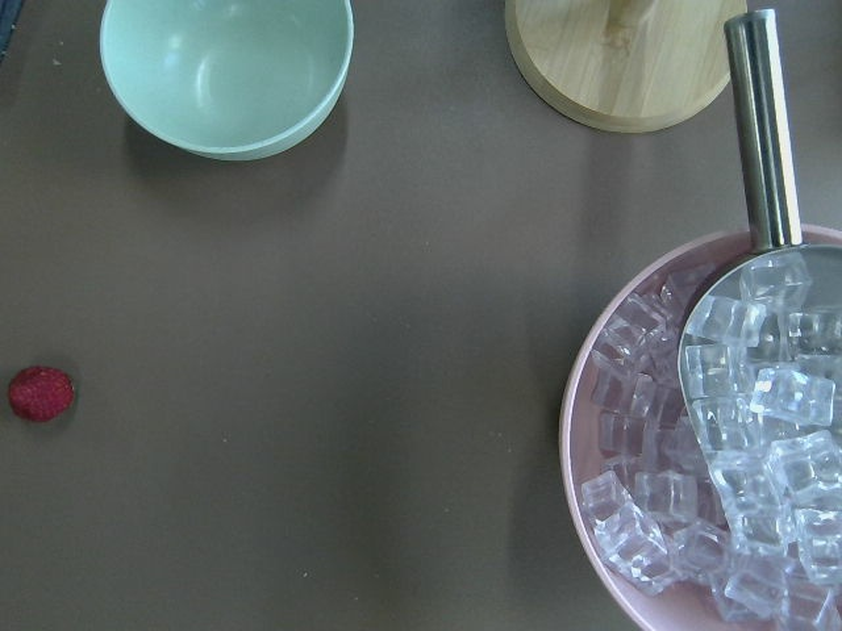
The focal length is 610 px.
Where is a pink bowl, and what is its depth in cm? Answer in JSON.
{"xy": [676, 607], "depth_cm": 29.4}
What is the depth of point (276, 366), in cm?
35.8
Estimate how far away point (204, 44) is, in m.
0.373
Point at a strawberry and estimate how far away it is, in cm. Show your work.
Position in the image: (42, 393)
Edges: (41, 366), (41, 421)
Span in pixels = 421 − 366 = 55 px
True span ≈ 3.0 cm
Distance = focal length × true span / span in pixels = 610 × 3.0 / 55 = 33.3 cm
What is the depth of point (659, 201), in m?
0.373
